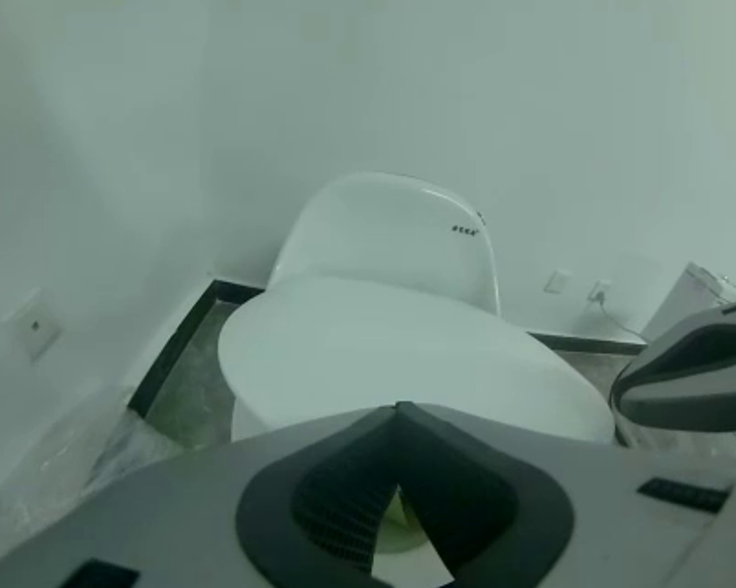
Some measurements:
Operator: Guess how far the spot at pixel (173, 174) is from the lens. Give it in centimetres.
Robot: Around 57.3 cm
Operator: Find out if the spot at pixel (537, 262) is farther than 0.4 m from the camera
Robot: Yes
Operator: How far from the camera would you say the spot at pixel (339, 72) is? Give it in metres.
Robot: Around 0.536 m
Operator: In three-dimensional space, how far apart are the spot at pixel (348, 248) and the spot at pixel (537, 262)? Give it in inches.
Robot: Around 27.5 in
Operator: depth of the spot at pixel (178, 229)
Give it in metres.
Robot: Around 0.663 m
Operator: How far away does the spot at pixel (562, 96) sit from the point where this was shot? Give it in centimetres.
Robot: Around 51.4 cm
